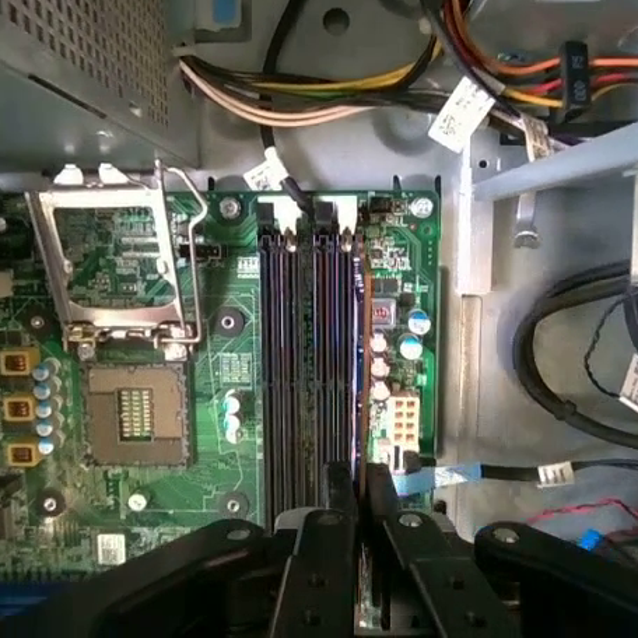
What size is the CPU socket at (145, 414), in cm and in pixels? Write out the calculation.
Actual span ≈ 4.0 cm
Opposite edges: (87, 414), (188, 414)
Span in pixels = 188 - 87 = 101 px
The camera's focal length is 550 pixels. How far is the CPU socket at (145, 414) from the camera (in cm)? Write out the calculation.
Distance from the camera = focal length · actual span / span in pixels = 550 · 4.0 / 101 = 21.8 cm
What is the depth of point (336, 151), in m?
0.214
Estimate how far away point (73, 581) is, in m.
0.227
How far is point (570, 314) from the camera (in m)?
0.226
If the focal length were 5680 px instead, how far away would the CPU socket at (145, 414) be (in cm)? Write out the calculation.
Distance from the camera = focal length · actual span / span in pixels = 5680 · 4.0 / 101 = 225.0 cm
